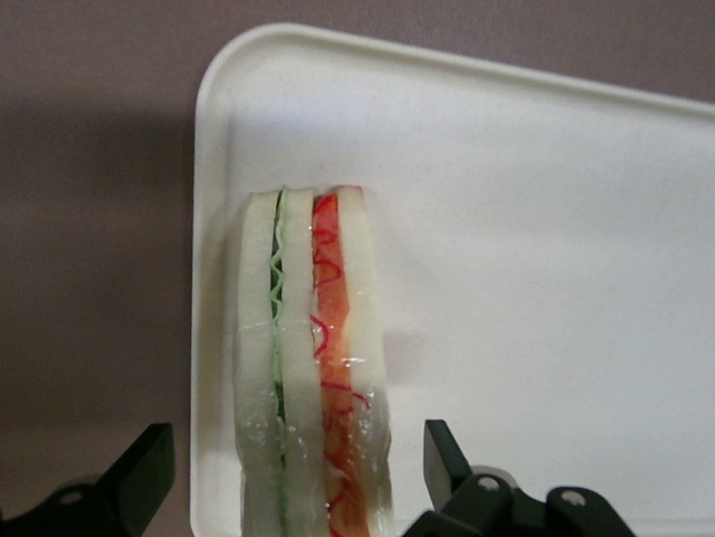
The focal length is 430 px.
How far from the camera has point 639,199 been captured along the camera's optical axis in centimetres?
20.1

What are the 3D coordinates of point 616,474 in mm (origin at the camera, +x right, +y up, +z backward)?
(156, -123, -263)

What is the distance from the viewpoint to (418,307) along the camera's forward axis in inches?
8.11

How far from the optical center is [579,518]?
97 mm

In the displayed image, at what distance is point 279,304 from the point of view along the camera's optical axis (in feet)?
0.50

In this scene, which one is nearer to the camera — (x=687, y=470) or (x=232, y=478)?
(x=232, y=478)

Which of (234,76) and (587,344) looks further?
(587,344)

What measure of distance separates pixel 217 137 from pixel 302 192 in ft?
0.13

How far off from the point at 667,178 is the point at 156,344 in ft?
0.81

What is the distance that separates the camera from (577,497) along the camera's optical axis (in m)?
0.10

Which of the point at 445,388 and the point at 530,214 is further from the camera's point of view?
the point at 445,388

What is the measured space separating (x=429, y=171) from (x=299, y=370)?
100 mm

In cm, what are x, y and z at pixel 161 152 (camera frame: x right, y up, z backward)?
(-7.9, 4.8, -17.1)

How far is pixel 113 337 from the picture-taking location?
0.641 ft

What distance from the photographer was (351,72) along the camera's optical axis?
0.17 meters

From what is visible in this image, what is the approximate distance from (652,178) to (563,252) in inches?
2.01

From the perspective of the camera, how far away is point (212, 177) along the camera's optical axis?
17.3 centimetres

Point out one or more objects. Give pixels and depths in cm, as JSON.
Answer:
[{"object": "sandwich", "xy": [314, 370], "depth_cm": 14.1}]
